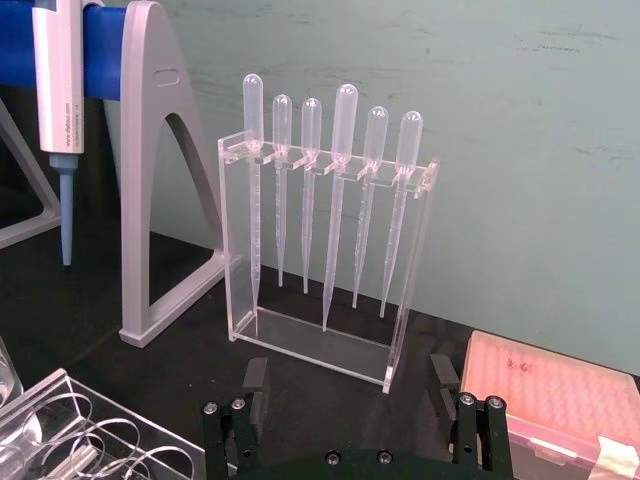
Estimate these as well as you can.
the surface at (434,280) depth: 0.644 m
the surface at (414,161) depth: 0.237 m
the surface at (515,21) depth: 0.435 m
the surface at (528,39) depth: 0.437 m
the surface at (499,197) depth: 0.531 m
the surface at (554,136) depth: 0.471 m
